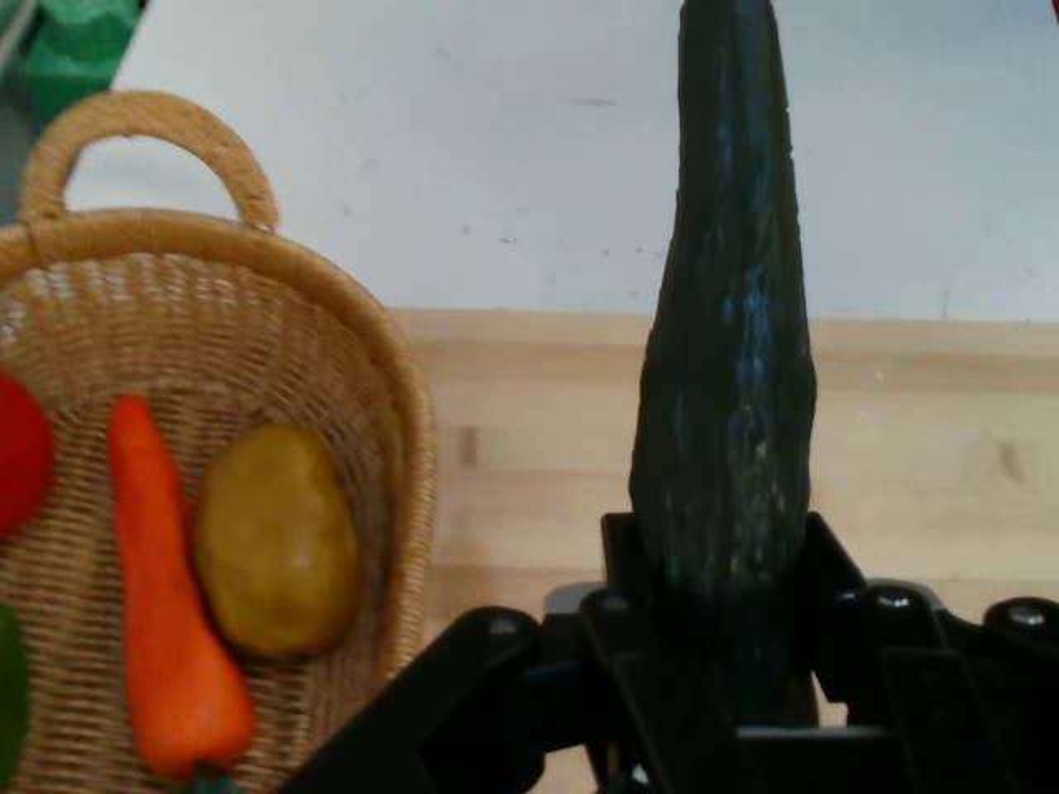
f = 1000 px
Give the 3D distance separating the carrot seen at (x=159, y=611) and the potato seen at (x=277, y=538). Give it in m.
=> Somewhere around 0.050 m.
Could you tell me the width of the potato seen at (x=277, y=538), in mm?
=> Probably around 59 mm.
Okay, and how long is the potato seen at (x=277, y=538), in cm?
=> It measures roughly 8.8 cm.
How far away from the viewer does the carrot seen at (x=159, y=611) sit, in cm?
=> The depth is 36.6 cm.
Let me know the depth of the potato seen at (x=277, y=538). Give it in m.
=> It's about 0.363 m away.
